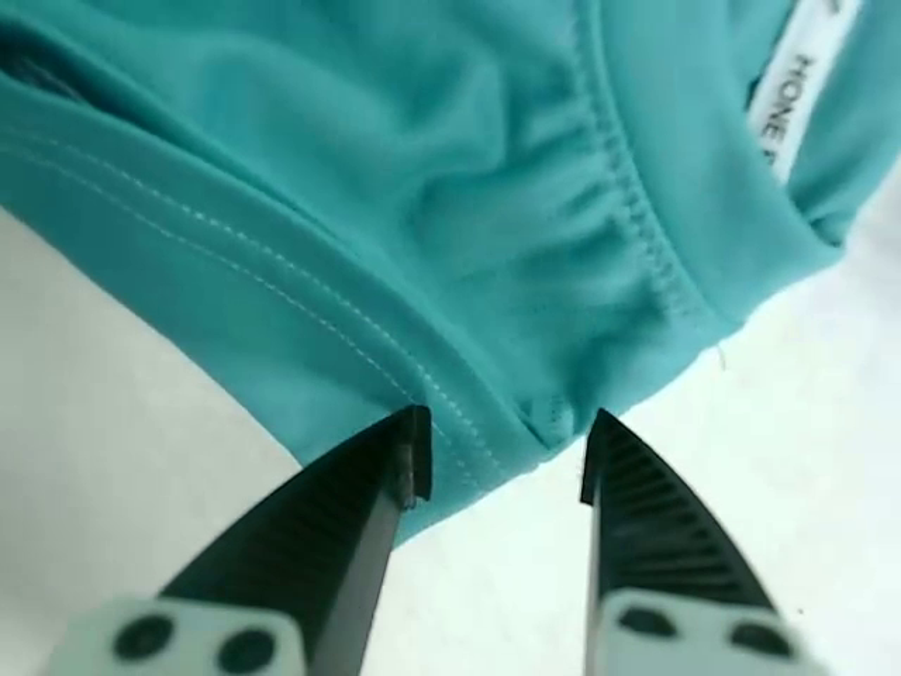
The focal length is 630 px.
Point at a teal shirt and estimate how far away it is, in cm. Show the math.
Location: (352, 169)
Edge pixels: (83, 271), (815, 271)
Size in pixels = 815 − 83 = 732 px
True size ≈ 13.8 cm
Distance from the camera = focal length × true size / size in pixels = 630 × 13.8 / 732 = 11.9 cm
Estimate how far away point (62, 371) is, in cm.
13.6
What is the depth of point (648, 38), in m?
0.10
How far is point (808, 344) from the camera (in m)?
0.13
